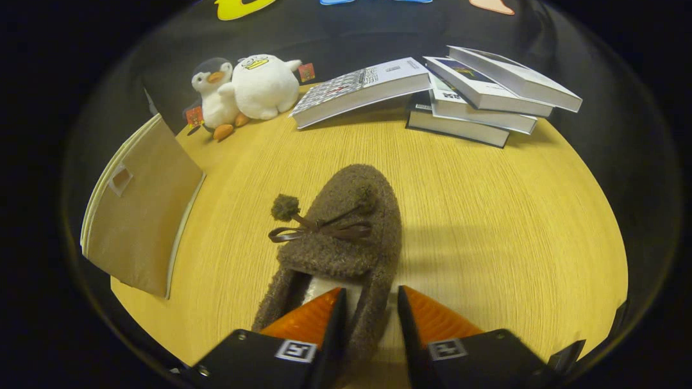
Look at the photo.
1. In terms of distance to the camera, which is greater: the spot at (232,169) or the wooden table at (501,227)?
The spot at (232,169) lies farther out.
